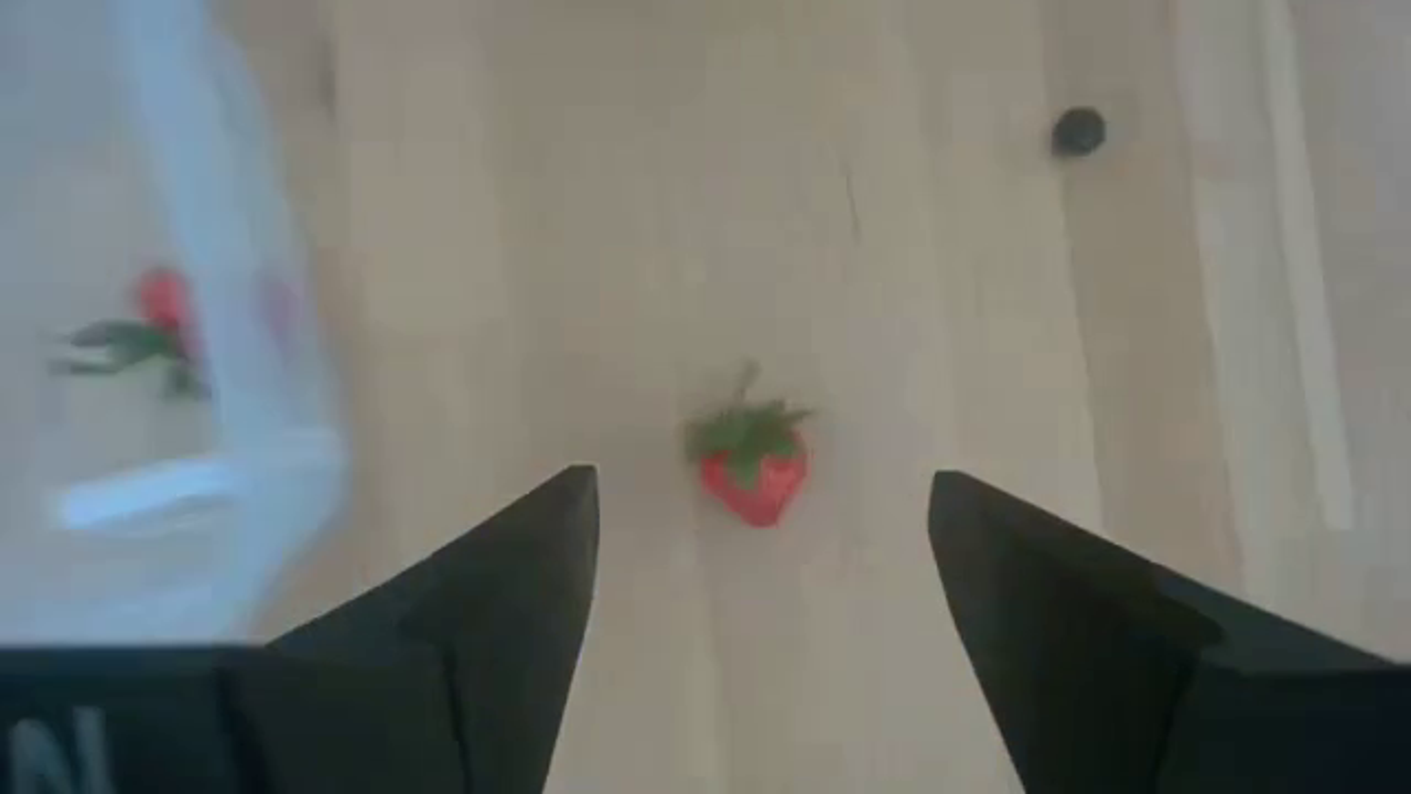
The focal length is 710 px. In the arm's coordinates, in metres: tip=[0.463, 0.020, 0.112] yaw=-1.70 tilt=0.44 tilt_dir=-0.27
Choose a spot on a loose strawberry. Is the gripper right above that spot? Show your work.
Loose strawberry: at (752, 468)
Where the gripper would land: (711, 480)
Offset right in the image ≈ 0.014 m
Offset up in the image ≈ 0.004 m
Image right, in the arm's axes = (cos(yaw), sin(yaw)) = (cos(-1.70), sin(-1.70)) = (-0.129, -0.992)
Image up, in the arm's axes = (-sin(yaw), cos(yaw)) = (0.992, -0.129)
Move = offset right · image right + offset up · image up = 0.014 · (-0.129, -0.992) + 0.004 · (0.992, -0.129) = (0.002, -0.014) m
New position = tip + move = (0.463, 0.020) + (0.002, -0.014) = (0.465, 0.006) m
Length of the move = √(0.002² + (-0.014)²) = 0.014 m
Lined up (within 0.02 m)? 0.014 < 0.02, so yes
